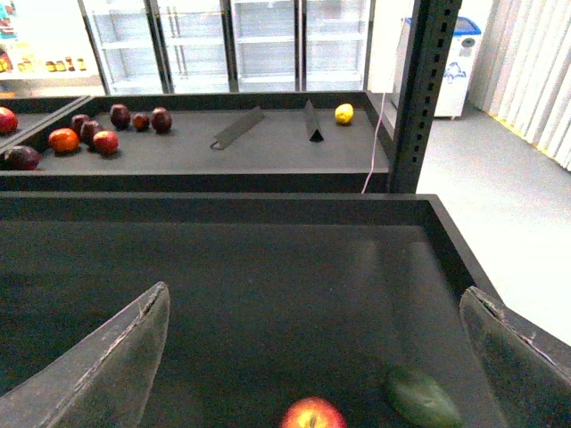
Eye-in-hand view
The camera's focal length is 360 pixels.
the dull green oval fruit @ x=415, y=394 left/right from fingers: right 148mm
fingertips to the apple @ x=312, y=412: 364mm
remaining gripper advance to the dull green oval fruit @ x=415, y=394: 186mm
the dull green oval fruit @ x=415, y=394 offset above or below gripper aim (wrist camera): down 328mm
